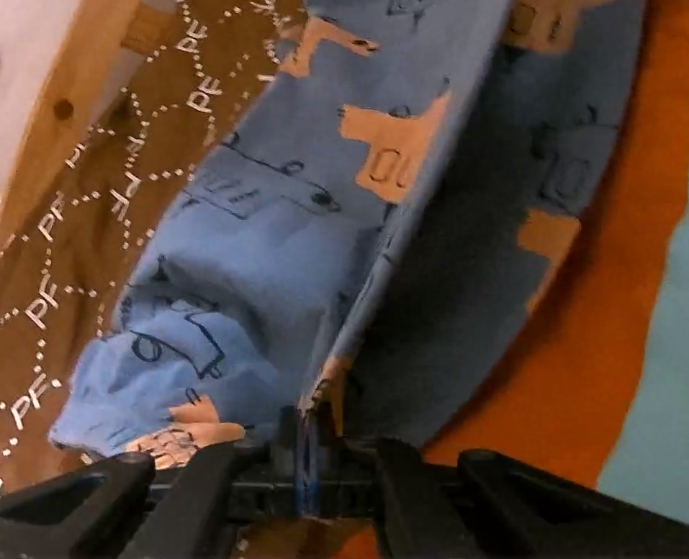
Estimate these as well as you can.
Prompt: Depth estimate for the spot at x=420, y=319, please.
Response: It's roughly 18.6 centimetres from the lens.

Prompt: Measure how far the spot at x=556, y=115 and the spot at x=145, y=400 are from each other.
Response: Straight line: 18.3 centimetres.

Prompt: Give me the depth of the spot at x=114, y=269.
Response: I'd estimate 32.0 centimetres.

